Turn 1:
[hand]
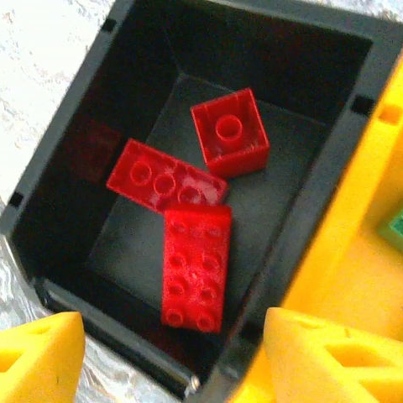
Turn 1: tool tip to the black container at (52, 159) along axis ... 7.2 centimeters.
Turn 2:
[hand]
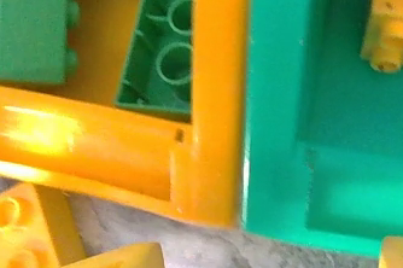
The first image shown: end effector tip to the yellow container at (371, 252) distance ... 13.3 centimeters.
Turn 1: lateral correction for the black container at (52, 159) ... 5.4 centimeters left.
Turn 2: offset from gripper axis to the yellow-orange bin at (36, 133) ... 5.8 centimeters left, 1.1 centimeters up.
